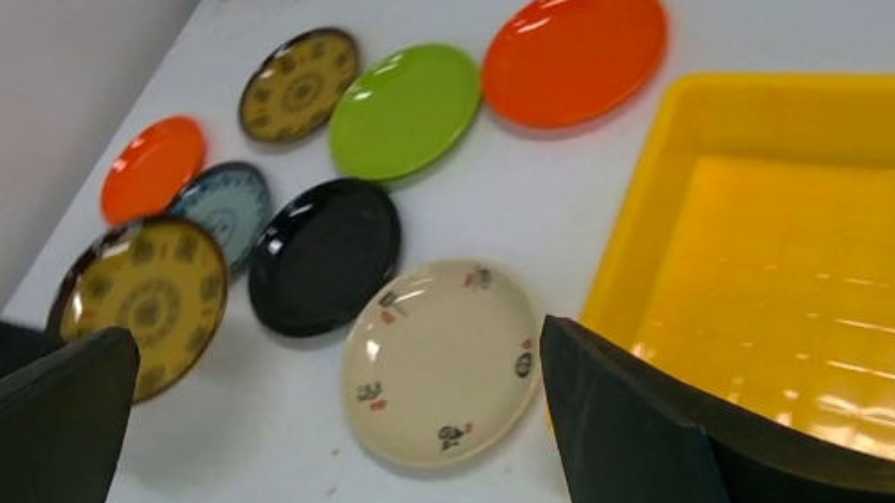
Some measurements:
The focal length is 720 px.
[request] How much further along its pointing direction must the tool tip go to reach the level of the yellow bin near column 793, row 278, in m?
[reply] 0.163
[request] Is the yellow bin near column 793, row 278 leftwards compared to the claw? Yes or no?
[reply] No.
